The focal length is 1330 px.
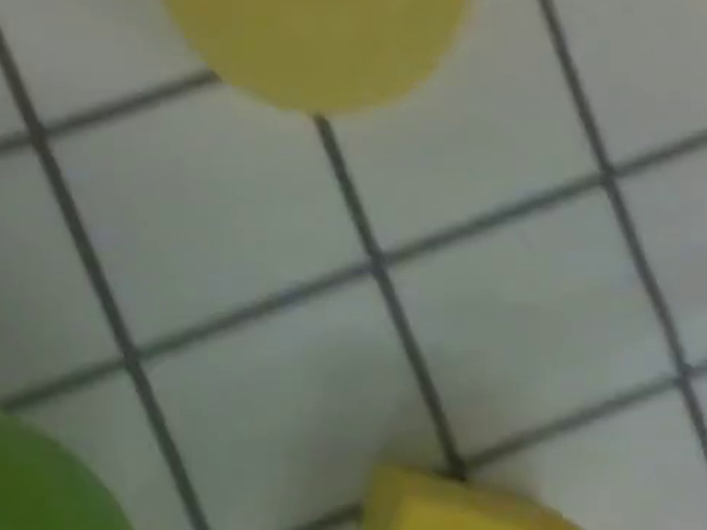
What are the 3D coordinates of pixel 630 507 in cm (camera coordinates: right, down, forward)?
(5.2, 4.5, 24.6)

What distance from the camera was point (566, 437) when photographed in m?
0.24

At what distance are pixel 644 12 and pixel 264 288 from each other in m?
0.09

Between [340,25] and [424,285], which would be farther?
[424,285]

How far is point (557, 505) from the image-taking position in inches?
9.60

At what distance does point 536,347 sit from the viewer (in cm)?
24.4

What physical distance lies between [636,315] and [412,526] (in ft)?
0.21

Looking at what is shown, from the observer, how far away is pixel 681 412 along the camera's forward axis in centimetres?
24.7

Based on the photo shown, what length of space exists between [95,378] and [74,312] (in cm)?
1.2

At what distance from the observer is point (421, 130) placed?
0.24 m

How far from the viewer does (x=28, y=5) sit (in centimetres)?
23.3

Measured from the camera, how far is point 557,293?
24.4 centimetres

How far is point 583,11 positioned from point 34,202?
10.4 cm

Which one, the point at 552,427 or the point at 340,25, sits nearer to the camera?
the point at 340,25

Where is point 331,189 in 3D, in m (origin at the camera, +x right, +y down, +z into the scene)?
(-0.004, -0.013, 0.240)

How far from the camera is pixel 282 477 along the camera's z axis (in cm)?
23.8

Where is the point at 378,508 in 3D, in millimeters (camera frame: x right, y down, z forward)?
(4, 42, 228)

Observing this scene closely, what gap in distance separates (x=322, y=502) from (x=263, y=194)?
2.22 inches

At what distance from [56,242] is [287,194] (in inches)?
1.60

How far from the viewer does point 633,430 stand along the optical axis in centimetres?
24.6
